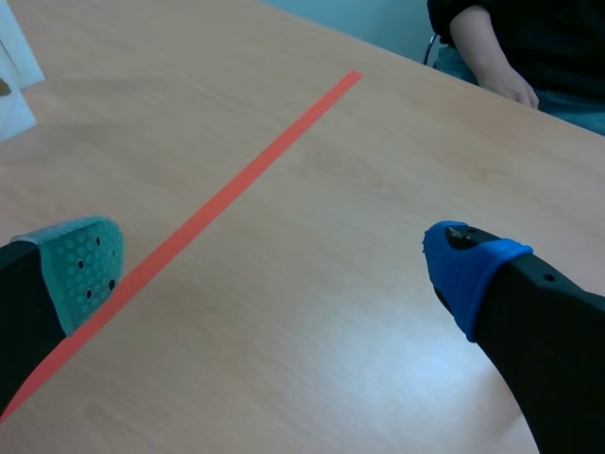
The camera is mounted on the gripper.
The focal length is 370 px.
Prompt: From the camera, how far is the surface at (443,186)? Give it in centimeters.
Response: Roughly 43.0cm.

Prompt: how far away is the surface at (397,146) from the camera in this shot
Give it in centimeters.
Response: Estimated at 46.4cm.

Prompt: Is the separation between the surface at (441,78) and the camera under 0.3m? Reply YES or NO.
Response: NO.

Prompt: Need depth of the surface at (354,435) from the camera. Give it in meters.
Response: Close to 0.271m.

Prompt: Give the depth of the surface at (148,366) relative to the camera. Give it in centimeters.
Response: 28.5cm from the camera.

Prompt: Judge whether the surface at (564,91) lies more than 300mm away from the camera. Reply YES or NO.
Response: YES.

